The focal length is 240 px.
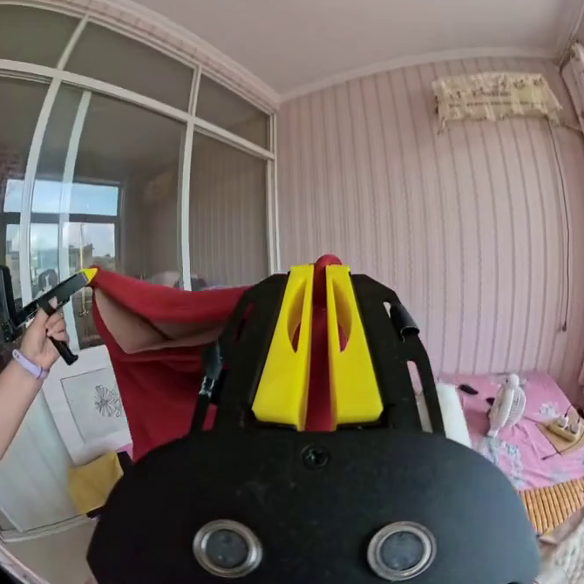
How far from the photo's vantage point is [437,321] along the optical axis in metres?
1.638

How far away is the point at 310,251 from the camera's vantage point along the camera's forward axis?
6.971 feet

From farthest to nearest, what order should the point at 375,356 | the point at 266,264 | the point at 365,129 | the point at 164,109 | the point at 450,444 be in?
1. the point at 266,264
2. the point at 365,129
3. the point at 164,109
4. the point at 375,356
5. the point at 450,444

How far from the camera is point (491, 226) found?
50.82 inches

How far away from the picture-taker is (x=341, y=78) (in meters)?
1.619

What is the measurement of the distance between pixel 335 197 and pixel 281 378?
2051 mm

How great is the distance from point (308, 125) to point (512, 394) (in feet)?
8.409

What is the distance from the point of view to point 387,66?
4.492 ft

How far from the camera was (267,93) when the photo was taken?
1.851 meters

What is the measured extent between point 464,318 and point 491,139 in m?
1.339

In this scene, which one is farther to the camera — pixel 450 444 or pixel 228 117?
pixel 228 117

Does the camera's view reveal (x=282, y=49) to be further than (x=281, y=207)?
No

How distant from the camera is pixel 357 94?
63.45 inches

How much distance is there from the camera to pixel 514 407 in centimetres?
88.8

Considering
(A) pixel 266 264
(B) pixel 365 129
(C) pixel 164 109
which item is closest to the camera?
(C) pixel 164 109

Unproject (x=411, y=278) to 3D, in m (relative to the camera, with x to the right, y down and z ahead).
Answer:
(0.901, -0.090, 1.695)

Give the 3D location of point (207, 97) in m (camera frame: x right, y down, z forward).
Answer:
(-0.703, -1.469, 1.452)

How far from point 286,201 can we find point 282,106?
3.354 feet

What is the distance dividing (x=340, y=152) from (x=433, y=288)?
4.448ft

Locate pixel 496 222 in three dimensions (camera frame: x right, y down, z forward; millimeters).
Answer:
(1412, -450, 1265)

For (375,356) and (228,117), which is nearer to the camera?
(375,356)

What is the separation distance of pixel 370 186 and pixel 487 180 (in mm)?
900

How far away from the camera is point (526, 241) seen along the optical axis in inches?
45.93
